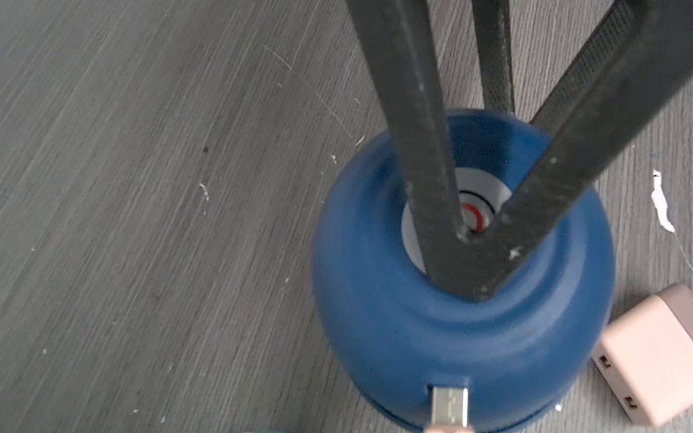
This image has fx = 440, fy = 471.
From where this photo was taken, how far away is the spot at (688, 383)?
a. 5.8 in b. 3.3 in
a.
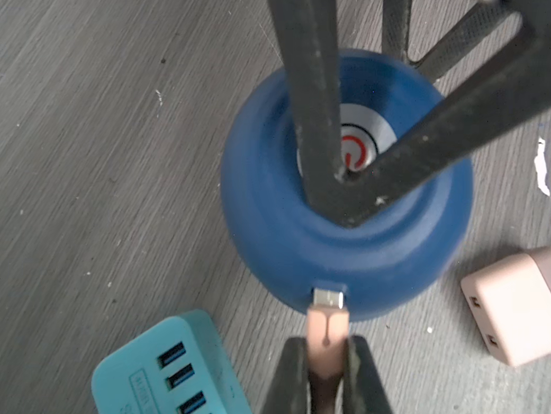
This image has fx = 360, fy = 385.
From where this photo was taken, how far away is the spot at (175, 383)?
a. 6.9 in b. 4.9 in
a.
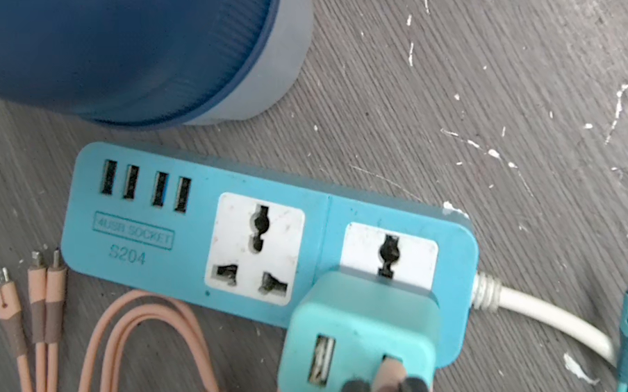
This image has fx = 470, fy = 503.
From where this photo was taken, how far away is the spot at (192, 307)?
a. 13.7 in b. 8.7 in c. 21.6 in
b.
